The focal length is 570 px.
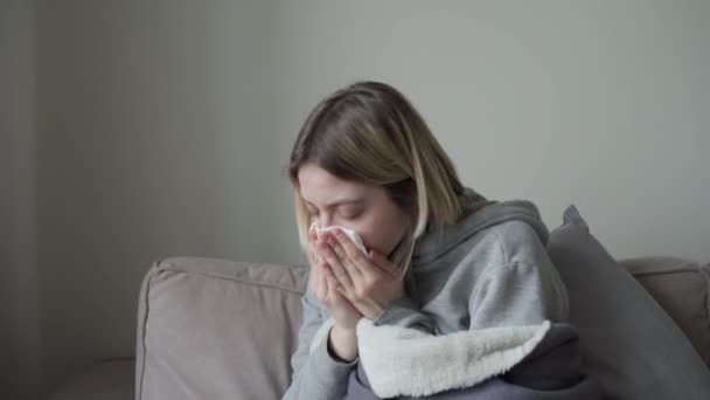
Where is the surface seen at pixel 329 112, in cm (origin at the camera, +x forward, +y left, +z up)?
(96, 4, 15)

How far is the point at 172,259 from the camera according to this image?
1310 millimetres

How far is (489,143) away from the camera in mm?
1629

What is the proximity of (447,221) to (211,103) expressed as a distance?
3.06 feet

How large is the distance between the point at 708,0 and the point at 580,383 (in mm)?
1294

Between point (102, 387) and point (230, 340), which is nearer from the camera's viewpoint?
point (230, 340)

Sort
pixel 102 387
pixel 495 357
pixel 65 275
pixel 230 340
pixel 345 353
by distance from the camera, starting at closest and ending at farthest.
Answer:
pixel 495 357 → pixel 345 353 → pixel 230 340 → pixel 102 387 → pixel 65 275

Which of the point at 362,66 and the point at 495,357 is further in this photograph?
the point at 362,66

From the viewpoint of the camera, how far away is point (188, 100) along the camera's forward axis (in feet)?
5.35

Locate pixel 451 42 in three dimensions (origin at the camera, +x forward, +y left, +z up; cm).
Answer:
(162, -27, 44)

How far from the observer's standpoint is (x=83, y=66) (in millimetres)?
1599

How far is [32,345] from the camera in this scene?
1622 mm

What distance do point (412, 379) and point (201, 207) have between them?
1030 mm

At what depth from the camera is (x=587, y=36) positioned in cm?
159

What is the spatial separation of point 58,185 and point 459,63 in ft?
3.90

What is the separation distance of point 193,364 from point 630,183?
1251mm

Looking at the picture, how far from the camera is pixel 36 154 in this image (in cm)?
161

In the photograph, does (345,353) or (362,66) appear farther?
(362,66)

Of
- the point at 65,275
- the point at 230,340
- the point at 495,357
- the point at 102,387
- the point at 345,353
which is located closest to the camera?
the point at 495,357

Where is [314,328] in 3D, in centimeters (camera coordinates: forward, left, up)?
(114, 8, -26)

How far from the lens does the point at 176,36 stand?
5.29 feet

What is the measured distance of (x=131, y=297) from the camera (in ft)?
5.53

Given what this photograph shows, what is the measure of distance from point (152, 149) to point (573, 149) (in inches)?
47.2
